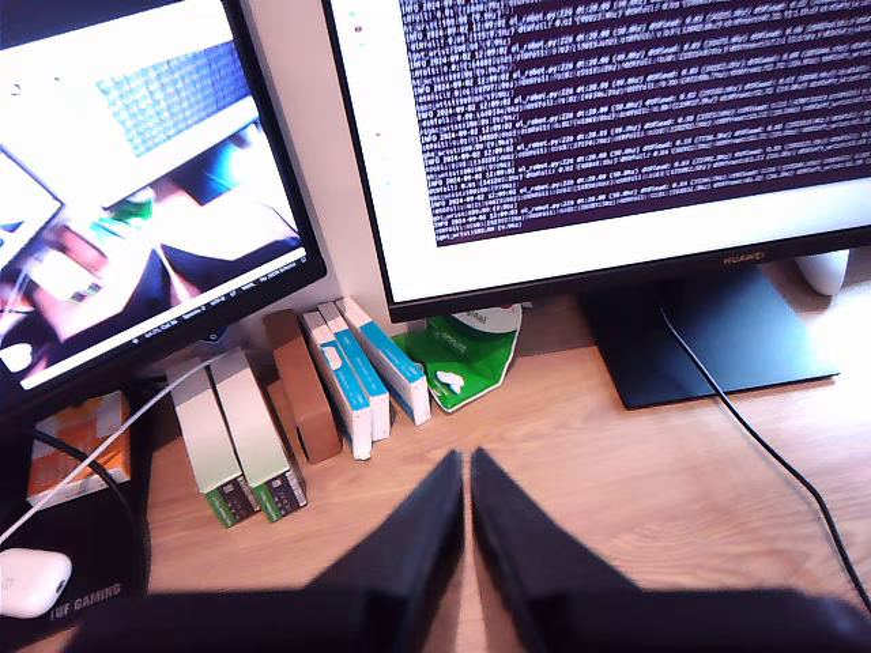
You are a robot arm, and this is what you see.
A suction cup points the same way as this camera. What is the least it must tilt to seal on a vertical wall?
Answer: About 40 degrees
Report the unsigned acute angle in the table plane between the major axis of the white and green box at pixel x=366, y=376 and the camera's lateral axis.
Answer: About 68 degrees
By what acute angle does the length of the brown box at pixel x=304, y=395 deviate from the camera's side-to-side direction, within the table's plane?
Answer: About 68 degrees
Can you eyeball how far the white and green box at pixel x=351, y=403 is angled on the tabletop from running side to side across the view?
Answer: About 67 degrees
